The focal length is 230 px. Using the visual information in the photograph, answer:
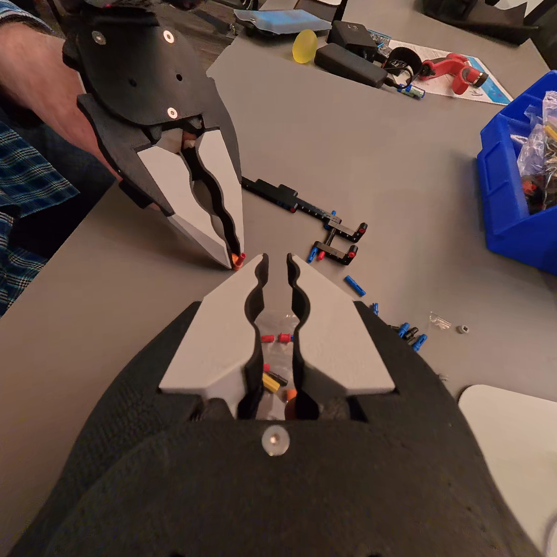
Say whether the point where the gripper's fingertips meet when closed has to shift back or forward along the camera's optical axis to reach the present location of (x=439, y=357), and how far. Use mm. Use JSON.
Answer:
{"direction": "forward", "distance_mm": 53}

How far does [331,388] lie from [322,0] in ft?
2.993

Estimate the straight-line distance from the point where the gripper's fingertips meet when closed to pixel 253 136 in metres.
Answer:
0.223

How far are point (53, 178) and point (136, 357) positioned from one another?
33.1cm

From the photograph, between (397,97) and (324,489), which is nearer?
(324,489)

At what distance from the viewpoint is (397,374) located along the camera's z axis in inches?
2.65

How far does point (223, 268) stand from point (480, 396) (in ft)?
0.792

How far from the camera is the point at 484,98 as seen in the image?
491 mm

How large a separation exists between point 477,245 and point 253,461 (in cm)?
33.9

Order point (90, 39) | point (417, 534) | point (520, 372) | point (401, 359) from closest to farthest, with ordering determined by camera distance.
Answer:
point (417, 534) < point (401, 359) < point (90, 39) < point (520, 372)

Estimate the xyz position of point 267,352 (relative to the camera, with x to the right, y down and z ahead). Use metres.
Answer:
(-0.009, 0.058, 0.184)

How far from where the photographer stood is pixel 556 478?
0.173 metres

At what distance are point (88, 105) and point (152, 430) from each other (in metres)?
0.165

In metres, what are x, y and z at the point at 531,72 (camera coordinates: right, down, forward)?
(0.653, -0.533, 0.604)

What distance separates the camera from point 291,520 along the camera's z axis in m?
0.039

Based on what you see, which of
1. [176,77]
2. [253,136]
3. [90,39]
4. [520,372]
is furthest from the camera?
[253,136]

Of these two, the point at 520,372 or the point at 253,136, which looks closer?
the point at 520,372

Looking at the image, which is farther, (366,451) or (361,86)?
(361,86)

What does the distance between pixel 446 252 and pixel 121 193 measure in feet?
1.137

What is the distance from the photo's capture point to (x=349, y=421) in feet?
0.173

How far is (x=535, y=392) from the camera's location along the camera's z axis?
0.672 feet

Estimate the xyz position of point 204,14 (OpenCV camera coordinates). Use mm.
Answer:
(-627, -2227, 1968)

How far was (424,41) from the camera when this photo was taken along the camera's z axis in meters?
0.584

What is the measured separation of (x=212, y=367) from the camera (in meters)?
0.068

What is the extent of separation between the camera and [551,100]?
275 millimetres

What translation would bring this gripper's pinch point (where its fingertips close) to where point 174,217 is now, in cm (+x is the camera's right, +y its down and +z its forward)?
(-7.3, -2.8, 1.1)

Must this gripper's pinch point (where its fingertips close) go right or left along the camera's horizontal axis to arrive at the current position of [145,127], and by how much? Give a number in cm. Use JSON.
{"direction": "left", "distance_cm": 8.3}
